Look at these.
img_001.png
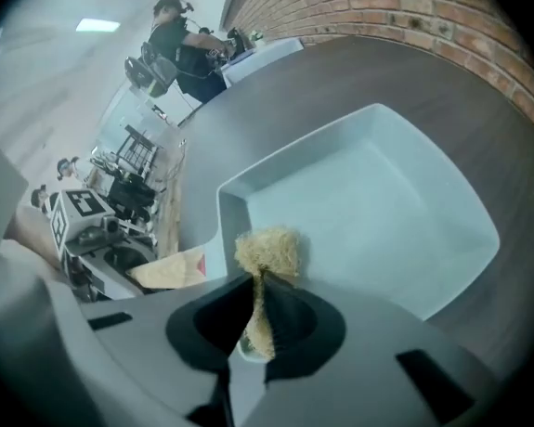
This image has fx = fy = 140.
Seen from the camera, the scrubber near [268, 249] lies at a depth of 120mm.
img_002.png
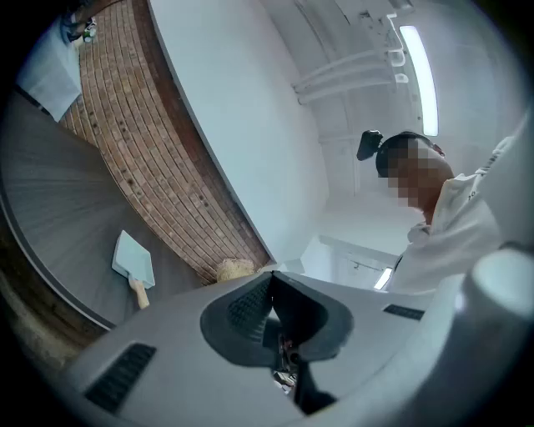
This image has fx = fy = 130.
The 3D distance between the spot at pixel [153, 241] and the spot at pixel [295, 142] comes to 1634mm.
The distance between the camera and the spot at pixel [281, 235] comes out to 1459mm.
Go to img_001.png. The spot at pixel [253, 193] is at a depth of 173mm.
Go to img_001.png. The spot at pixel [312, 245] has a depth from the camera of 124mm.
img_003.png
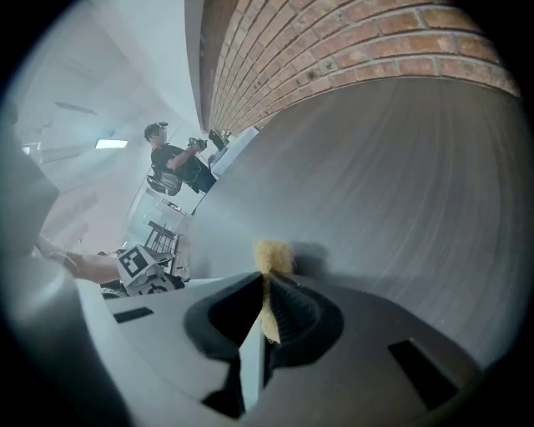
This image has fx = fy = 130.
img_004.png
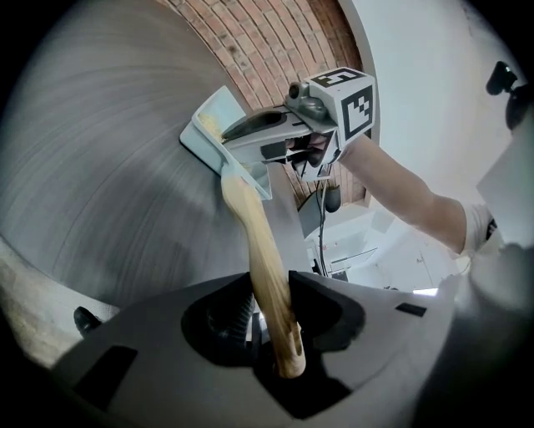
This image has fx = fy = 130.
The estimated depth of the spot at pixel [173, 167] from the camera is 93mm.
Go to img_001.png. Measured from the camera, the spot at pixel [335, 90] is 182mm away.
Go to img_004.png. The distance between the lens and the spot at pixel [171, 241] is 77mm.
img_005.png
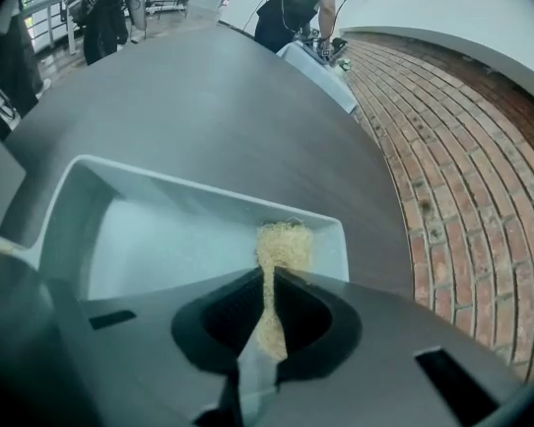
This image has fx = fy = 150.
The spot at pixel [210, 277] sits 101mm from the camera.
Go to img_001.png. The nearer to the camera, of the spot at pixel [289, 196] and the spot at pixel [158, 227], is the spot at pixel [289, 196].
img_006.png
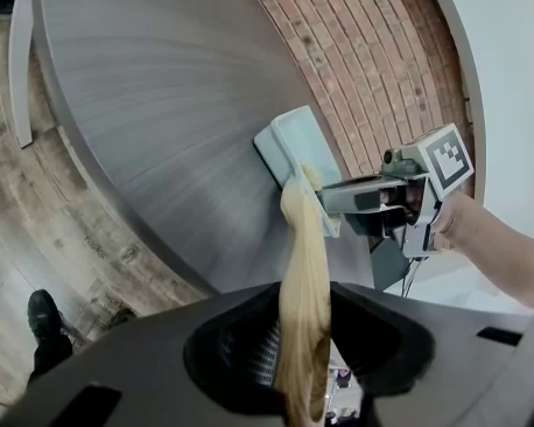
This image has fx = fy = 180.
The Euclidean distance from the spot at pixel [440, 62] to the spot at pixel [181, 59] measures 931mm.
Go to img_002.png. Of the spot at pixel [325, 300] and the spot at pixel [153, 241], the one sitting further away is the spot at pixel [153, 241].
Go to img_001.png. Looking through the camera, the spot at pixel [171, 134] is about 3252mm away.
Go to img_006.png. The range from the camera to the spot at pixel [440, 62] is 345mm.
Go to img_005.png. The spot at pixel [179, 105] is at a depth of 120mm.
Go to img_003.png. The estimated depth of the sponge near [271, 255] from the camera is 114mm.
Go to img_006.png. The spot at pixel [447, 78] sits 369mm from the camera.
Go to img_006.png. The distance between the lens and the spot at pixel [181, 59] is 113mm.
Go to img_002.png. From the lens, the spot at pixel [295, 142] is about 1383mm away.
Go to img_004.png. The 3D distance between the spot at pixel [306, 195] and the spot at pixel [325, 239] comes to 633mm.
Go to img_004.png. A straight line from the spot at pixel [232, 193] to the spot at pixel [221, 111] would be 216mm long.
